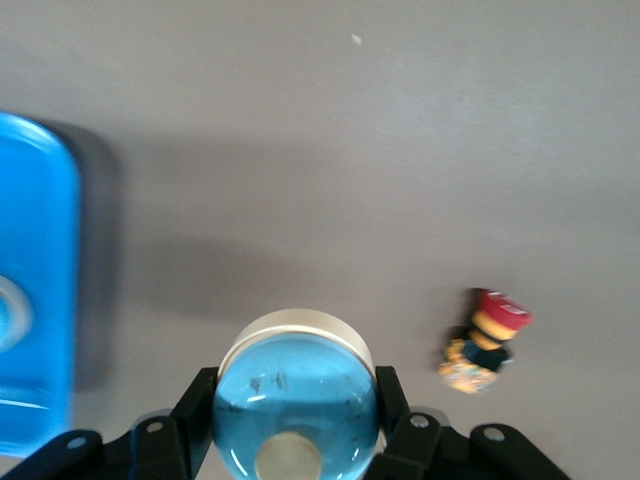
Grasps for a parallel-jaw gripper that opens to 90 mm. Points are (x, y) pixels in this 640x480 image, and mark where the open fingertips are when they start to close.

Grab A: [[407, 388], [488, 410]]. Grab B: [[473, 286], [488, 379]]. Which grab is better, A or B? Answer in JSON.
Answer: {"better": "B", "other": "misses"}

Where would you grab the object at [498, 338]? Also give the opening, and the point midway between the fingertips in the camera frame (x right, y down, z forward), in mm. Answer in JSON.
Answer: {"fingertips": [[437, 324], [521, 350]], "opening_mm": 76, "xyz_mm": [127, 77, 310]}

